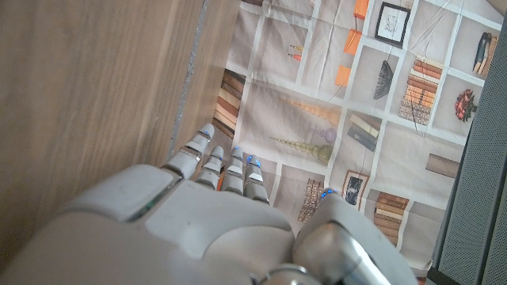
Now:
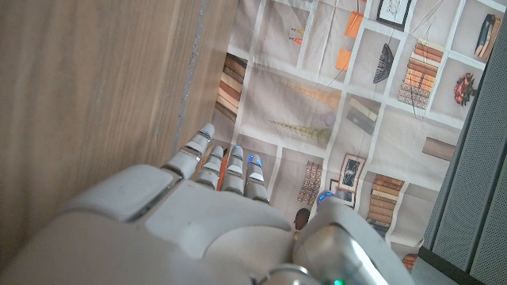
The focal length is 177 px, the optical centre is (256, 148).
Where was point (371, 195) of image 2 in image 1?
[374, 214]
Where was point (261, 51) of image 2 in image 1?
[260, 67]
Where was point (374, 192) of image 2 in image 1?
[378, 211]
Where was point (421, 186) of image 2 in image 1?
[426, 204]
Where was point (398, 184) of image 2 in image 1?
[402, 203]
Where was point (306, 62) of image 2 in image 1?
[306, 78]
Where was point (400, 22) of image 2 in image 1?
[398, 40]
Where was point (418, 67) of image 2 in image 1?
[418, 84]
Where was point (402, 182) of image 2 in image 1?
[407, 200]
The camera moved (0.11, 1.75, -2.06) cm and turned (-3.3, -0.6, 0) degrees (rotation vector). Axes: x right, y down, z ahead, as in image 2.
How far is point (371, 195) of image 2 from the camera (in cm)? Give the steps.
In image 1: (374, 214)
Lens distortion: small, but non-square pixels can throw off triangulation
Depth by eye ≈ 60.4 cm
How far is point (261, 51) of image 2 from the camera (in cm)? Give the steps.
In image 1: (260, 67)
Lens distortion: small, but non-square pixels can throw off triangulation
Depth by eye ≈ 53.0 cm
